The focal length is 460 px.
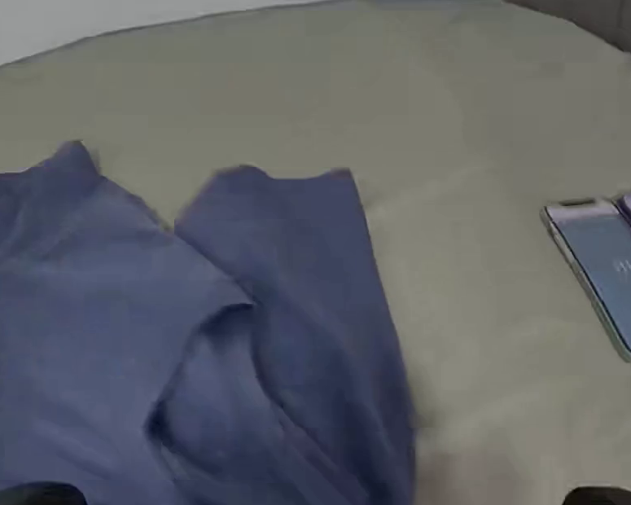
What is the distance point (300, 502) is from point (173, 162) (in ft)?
1.094

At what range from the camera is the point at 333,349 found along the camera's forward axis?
23.3 centimetres

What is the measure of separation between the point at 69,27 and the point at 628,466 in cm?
125.7

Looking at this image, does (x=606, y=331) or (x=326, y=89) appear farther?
(x=326, y=89)

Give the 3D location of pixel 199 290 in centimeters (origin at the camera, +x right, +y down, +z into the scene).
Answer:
(-6.6, 2.1, 25.9)

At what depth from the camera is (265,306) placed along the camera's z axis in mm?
261

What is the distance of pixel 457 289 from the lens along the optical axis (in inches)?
11.01

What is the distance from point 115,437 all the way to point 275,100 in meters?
0.402

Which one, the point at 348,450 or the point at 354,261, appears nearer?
the point at 348,450

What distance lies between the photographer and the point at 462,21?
0.723 meters

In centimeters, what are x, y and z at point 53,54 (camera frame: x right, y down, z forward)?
(-60.4, -46.0, 89.9)

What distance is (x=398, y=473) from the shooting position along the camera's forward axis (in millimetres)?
187

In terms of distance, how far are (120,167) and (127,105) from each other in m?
0.176

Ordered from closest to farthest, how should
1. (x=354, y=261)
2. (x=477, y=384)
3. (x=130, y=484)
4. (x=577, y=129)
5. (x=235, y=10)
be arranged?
(x=130, y=484), (x=477, y=384), (x=354, y=261), (x=577, y=129), (x=235, y=10)

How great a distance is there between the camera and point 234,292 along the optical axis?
10.13 inches

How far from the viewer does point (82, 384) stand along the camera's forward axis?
23.3cm

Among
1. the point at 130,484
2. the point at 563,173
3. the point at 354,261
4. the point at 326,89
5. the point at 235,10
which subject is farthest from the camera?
the point at 235,10

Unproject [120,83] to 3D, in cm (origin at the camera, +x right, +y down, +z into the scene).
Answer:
(-29.5, -25.7, 63.5)

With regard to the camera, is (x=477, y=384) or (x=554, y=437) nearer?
(x=554, y=437)

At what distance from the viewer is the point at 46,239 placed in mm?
312

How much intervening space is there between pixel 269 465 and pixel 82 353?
0.134 meters

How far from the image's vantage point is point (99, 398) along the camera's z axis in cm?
22.7

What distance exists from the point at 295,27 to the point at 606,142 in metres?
0.594
